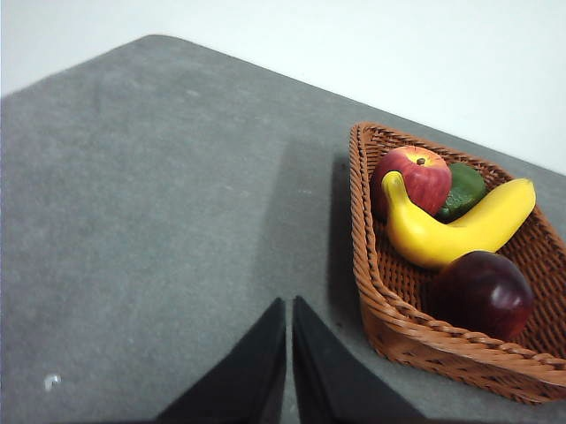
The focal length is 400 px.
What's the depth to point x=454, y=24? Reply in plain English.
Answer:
Along the camera's viewing axis, point x=454, y=24 is 629 mm out.
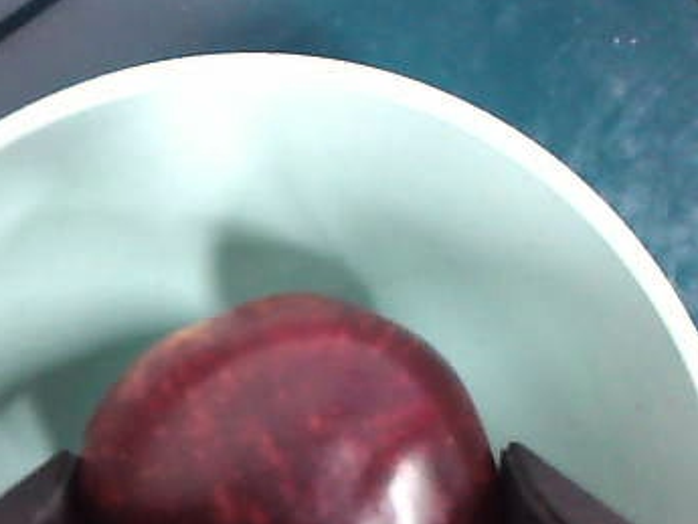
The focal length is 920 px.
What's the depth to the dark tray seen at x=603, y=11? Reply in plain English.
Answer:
Along the camera's viewing axis, the dark tray seen at x=603, y=11 is 189 mm out.
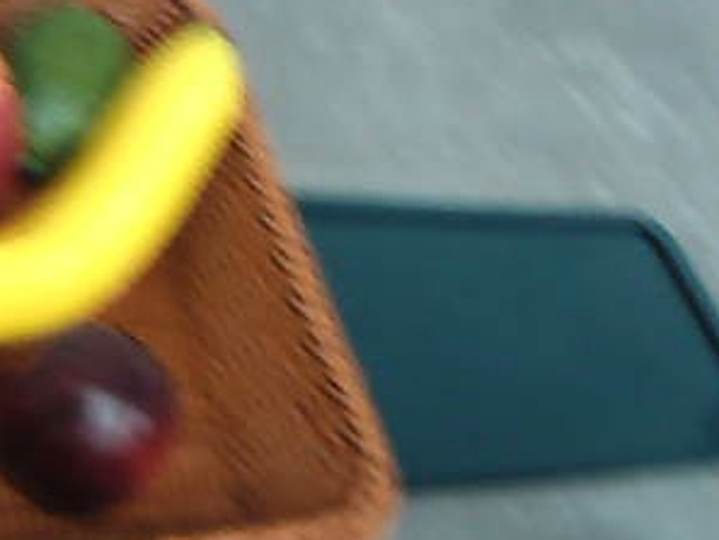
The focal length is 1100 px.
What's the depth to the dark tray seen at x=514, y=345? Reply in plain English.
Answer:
Along the camera's viewing axis, the dark tray seen at x=514, y=345 is 529 mm out.
